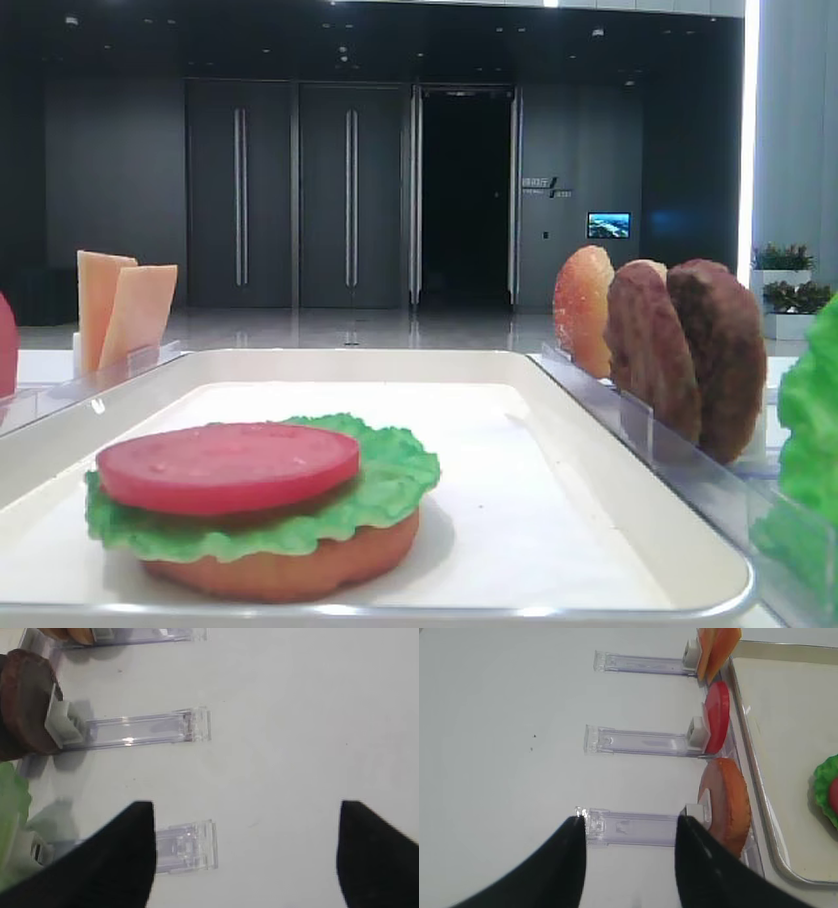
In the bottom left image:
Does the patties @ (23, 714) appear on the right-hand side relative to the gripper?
no

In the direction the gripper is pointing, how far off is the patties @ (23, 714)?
20 centimeters

